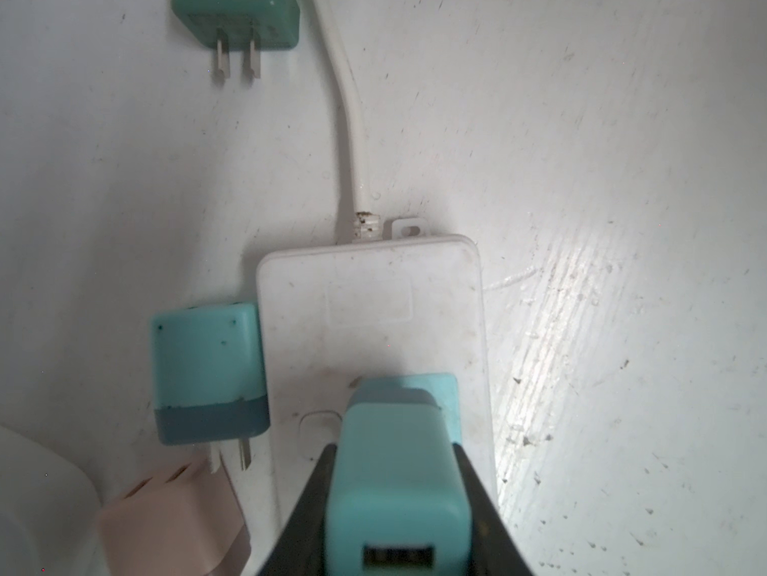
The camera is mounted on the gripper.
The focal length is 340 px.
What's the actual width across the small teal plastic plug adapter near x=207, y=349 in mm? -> 39
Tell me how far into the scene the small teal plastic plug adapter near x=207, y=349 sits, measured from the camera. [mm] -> 122
